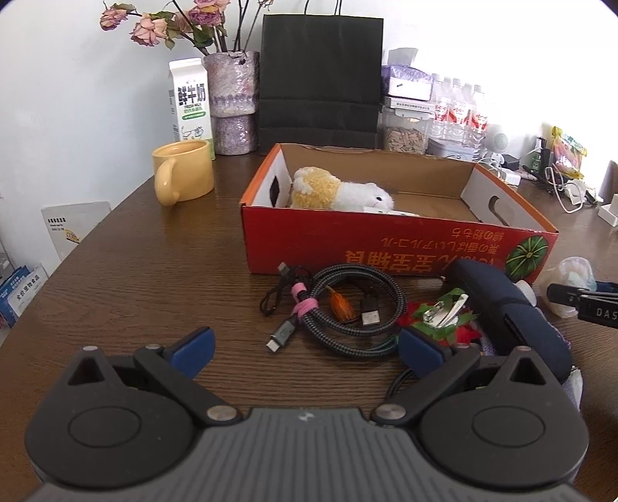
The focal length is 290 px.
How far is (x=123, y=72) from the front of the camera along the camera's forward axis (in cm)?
55.7

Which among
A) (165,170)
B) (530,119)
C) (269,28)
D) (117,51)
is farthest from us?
(530,119)

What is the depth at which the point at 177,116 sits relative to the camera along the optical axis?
489 millimetres

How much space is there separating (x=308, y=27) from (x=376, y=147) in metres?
0.318

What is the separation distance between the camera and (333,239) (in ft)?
0.791

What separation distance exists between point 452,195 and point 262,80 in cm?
43.9

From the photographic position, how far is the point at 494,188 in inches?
13.80

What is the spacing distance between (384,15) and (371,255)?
645 millimetres

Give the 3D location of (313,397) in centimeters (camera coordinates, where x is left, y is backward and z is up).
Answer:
(-0.4, -17.3, -9.1)

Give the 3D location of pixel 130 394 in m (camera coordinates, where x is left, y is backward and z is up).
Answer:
(0.045, -0.057, -0.034)

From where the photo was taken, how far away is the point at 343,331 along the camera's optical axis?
202mm

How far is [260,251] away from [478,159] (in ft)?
2.327

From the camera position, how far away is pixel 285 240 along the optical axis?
24.3cm

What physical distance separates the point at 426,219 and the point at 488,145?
2.043ft

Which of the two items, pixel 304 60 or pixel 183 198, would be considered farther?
pixel 304 60

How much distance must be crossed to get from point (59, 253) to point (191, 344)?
1317mm

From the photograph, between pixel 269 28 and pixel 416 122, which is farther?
pixel 416 122

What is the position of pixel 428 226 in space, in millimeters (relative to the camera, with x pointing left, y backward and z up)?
(-102, -229, 26)

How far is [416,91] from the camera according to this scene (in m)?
0.497

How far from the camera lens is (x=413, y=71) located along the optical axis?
1.551ft

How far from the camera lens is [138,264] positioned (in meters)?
0.281

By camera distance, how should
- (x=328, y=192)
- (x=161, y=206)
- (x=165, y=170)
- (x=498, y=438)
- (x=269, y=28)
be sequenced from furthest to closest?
(x=269, y=28) > (x=161, y=206) > (x=165, y=170) > (x=328, y=192) > (x=498, y=438)

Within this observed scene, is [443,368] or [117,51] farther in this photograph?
[117,51]
